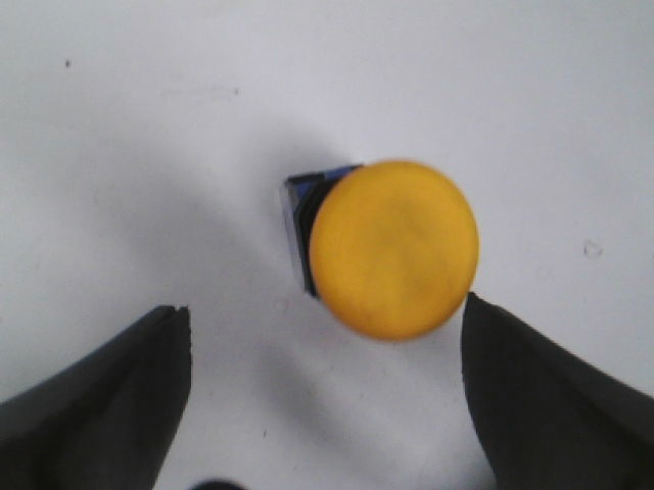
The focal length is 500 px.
(1) Seen from the camera, which is farther off, the yellow button located at column 393, row 249 or the spot at column 327, row 174?
Solution: The spot at column 327, row 174
(2) Are the camera and the spot at column 236, row 373 more than 27 centimetres apart?
Solution: No
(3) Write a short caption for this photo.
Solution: Orange and dark object near gripper fingers
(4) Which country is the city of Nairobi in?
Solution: Nairobi is in Kenya.
(5) Is the spot at column 8, row 302 or the spot at column 135, row 348 the nearer one?
Solution: The spot at column 135, row 348
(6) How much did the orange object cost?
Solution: Can't tell from the photo.
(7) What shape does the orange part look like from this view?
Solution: It looks round, like a circle.
